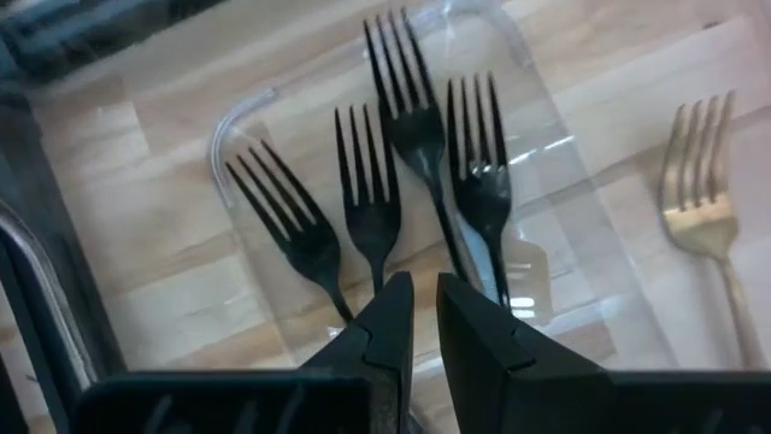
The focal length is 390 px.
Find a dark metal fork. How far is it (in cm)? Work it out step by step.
Position in the image: (477, 174)
Opposite edges: (455, 196), (509, 190)
Size in the image = √((509 - 455)² + (196 - 190)²) = 54 px
Physical size ≈ 2.2 cm
Depth = focal length × physical size / size in the image = 390 × 2.2 / 54 = 15.9 cm
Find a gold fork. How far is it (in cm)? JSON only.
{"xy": [694, 204], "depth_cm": 15.6}
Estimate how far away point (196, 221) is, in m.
0.173
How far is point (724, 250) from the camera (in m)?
0.157
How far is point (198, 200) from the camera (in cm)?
17.3
